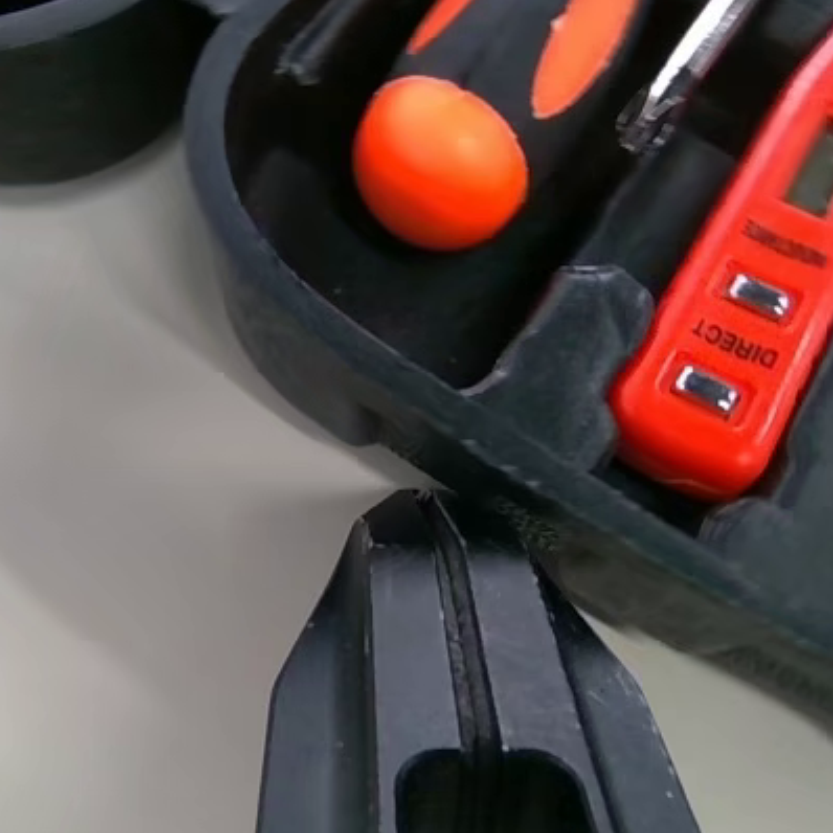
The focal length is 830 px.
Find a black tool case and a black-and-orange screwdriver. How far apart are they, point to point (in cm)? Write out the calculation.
Black tool case: pixel (57, 70), depth ~ 9.6 cm
Black-and-orange screwdriver: pixel (494, 86), depth ~ 10.5 cm
Difference in the image plane ~ 5.3 cm
Depth difference = 10.5 - 9.6 = 0.9 cm
Distance = sqrt(difference in the image plane**2 + depth difference**2) = sqrt(5.3**2 + 0.9**2) = 5.4 cm
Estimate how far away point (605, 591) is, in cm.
9.4
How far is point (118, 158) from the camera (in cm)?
11.5
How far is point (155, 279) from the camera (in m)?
0.112
